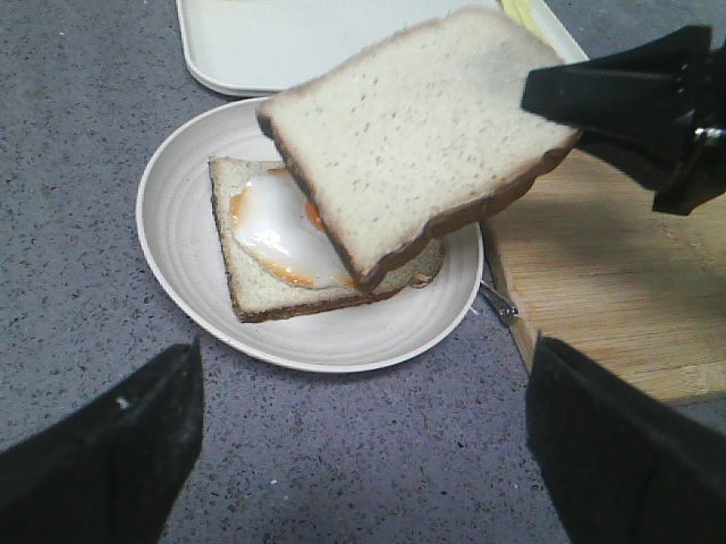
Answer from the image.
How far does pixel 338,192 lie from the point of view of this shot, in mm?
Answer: 252
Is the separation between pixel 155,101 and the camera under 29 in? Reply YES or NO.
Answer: YES
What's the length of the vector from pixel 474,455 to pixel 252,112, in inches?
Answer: 9.7
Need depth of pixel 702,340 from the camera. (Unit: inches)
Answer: 14.3
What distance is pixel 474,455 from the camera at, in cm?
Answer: 28.4
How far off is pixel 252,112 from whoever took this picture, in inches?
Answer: 14.3
